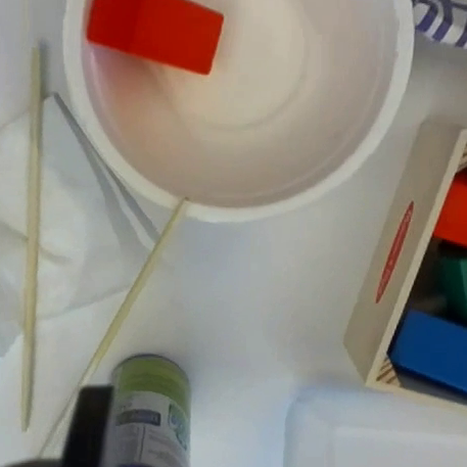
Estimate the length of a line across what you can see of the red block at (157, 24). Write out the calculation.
True span: about 6.2 cm
Opposite edges: (90, 6), (218, 40)
Apparent span = sqrt((218 - 90)^2 + (40 - 6)^2) = 132 px
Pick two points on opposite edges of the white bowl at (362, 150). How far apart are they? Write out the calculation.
True span: about 14.8 cm
Opposite edges: (67, 91), (405, 91)
Apparent span = 405 - 67 = 338 px
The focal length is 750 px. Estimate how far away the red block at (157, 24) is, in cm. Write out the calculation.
Distance from the camera = focal length * true span / apparent span = 750 * 6.2 / 132 = 35.2 cm
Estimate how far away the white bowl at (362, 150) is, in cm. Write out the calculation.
Distance from the camera = focal length * true span / apparent span = 750 * 14.8 / 338 = 32.8 cm
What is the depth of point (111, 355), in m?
0.437
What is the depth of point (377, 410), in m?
0.439
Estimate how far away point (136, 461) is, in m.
0.320
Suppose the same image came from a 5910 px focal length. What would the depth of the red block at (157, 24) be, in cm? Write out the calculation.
Distance from the camera = focal length * true span / apparent span = 5910 * 6.2 / 132 = 277.6 cm
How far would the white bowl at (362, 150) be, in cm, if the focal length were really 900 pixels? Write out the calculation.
Distance from the camera = focal length * true span / apparent span = 900 * 14.8 / 338 = 39.4 cm
